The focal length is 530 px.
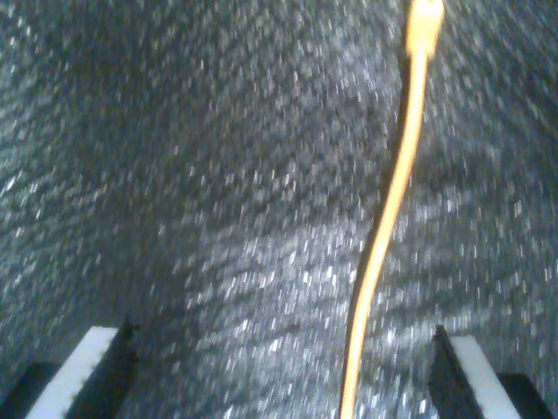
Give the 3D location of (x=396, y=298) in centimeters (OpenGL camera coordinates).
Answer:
(5.6, -4.3, -25.8)

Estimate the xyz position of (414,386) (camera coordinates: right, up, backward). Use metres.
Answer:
(0.068, -0.088, -0.268)

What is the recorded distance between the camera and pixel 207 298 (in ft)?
0.857

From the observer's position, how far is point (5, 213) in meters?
0.255

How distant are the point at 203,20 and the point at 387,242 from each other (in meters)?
0.129

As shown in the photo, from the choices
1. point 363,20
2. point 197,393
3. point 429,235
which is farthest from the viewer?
point 197,393

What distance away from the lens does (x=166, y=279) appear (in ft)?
0.853

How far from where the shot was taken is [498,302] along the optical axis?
257 mm

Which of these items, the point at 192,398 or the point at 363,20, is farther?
the point at 192,398

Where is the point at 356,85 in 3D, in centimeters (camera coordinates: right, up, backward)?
(3.4, 5.4, -23.5)

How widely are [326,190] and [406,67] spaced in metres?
0.064

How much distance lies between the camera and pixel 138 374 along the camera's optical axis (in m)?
0.271

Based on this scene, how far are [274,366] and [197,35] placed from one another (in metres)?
0.161

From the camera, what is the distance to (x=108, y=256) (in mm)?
258

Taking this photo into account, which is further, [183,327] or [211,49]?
[183,327]

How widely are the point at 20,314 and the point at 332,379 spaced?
15.8 centimetres

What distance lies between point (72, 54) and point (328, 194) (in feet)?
0.421

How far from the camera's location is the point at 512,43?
228 mm

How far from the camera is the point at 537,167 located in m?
0.241

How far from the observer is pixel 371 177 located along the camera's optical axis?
24.5cm

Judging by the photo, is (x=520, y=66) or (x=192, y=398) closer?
(x=520, y=66)

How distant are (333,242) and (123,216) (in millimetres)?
100

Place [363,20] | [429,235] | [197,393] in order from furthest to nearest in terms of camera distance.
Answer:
1. [197,393]
2. [429,235]
3. [363,20]
